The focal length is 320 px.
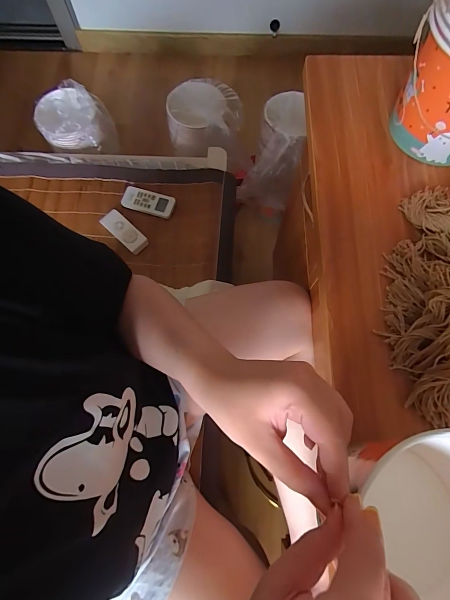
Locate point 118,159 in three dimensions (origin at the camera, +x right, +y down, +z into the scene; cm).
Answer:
(-27.7, -36.5, 84.1)

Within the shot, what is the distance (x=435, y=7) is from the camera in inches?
13.47

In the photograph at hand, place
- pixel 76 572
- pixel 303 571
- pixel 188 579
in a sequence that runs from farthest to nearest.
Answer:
pixel 188 579 > pixel 76 572 > pixel 303 571

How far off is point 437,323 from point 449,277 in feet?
0.20

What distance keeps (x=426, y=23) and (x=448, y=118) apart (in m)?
0.10

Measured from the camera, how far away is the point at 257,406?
0.23m

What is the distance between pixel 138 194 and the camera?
2.567 ft

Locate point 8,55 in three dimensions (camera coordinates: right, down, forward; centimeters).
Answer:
(-94.1, -106.3, 140.8)

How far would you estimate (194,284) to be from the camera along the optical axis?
0.75 m

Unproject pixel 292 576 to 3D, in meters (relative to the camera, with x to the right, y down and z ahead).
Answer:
(0.038, 0.156, 0.182)

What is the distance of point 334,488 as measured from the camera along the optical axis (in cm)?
20.5

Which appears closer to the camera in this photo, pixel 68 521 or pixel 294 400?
pixel 294 400

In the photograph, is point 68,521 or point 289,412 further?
point 68,521

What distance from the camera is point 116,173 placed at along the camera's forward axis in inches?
32.00

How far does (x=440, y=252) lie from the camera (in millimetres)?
390

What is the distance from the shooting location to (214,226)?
30.06 inches

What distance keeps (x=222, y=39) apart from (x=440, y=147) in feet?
4.20

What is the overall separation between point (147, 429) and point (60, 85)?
2.967 feet

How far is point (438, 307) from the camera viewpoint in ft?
1.09

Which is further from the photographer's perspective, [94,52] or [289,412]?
[94,52]

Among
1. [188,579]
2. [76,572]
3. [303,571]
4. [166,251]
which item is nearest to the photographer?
[303,571]

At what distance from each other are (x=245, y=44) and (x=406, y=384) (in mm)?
1525

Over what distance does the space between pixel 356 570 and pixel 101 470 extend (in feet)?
0.77
